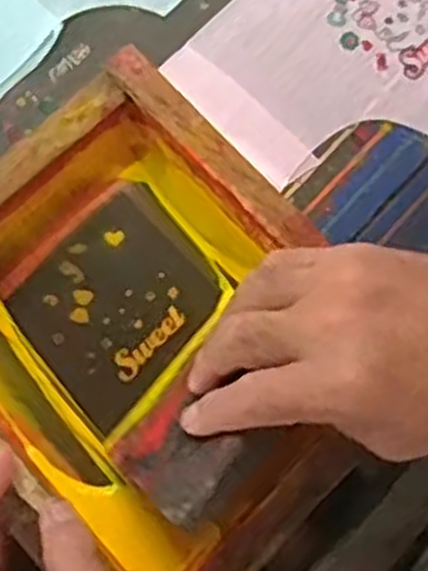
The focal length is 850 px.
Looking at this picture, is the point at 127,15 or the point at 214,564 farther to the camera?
the point at 127,15

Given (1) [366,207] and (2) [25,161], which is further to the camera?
(1) [366,207]

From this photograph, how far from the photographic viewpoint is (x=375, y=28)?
0.553m

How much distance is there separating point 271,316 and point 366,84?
0.217 meters

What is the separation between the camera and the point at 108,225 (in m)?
0.515

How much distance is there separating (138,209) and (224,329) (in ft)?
0.433

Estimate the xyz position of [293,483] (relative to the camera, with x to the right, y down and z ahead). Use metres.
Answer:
(0.041, 0.102, 0.460)

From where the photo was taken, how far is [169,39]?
0.540 meters

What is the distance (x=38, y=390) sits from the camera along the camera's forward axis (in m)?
0.501

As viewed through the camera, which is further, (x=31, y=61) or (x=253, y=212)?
(x=31, y=61)

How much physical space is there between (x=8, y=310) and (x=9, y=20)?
18.9 centimetres

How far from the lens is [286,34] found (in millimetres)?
544

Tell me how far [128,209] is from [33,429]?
13.9 cm

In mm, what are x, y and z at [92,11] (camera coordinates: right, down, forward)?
(-80, -179, 540)

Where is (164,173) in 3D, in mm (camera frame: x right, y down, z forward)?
(-30, -69, 520)

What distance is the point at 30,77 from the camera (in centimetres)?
53.0

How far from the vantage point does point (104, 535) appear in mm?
486

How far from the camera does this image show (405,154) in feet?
1.760

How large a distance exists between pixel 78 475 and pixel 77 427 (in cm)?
2.7

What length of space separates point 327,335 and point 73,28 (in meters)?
0.281

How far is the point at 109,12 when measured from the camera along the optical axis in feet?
1.775
